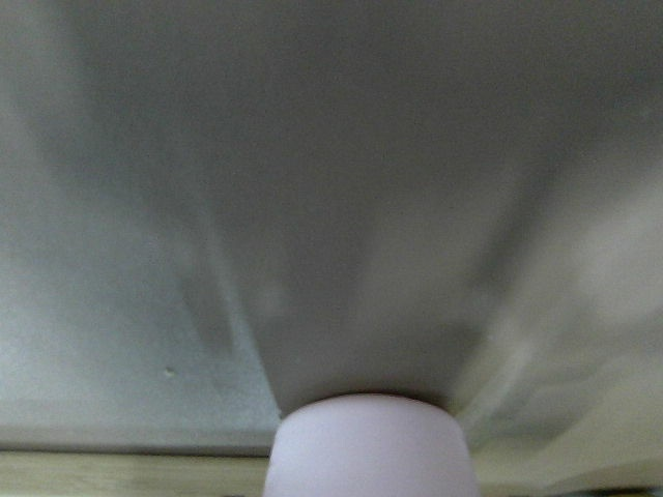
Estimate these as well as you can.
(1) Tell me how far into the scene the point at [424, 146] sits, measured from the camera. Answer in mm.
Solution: around 69 mm
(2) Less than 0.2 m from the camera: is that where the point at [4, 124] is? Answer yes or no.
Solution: yes
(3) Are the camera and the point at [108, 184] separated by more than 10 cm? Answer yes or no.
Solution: no
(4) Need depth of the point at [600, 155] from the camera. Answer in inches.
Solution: around 2.7 in
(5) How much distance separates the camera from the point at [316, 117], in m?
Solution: around 0.065 m
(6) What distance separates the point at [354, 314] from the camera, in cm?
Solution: around 10.4 cm
